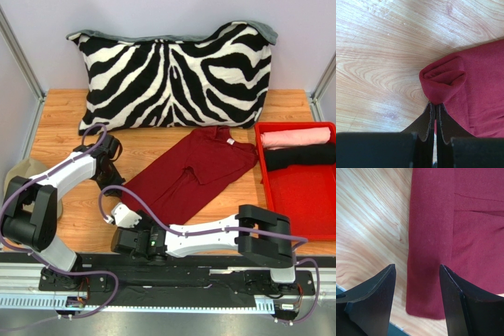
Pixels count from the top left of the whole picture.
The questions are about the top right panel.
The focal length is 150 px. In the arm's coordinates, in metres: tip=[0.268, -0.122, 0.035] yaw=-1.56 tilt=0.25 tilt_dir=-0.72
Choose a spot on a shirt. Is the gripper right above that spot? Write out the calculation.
Shirt: pixel (443, 82)
Where the gripper would land: (432, 86)
Offset right in the picture ≈ 0.010 m
Offset up in the picture ≈ 0.016 m
Picture right, in the arm's axes = (cos(yaw), sin(yaw)) = (cos(-1.56), sin(-1.56)) = (0.011, -1.000)
Picture up, in the arm's axes = (-sin(yaw), cos(yaw)) = (1.000, 0.011)
Move = offset right × picture right + offset up × picture up = 0.010 × (0.011, -1.000) + 0.016 × (1.000, 0.011) = (0.016, -0.010) m
Target = tip + move = (0.268, -0.122) + (0.016, -0.010) = (0.284, -0.132) m
Distance to move = √(0.016² + (-0.010)²) = 0.019 m
Lined up (within 0.02 m)? 0.019 < 0.02, so yes
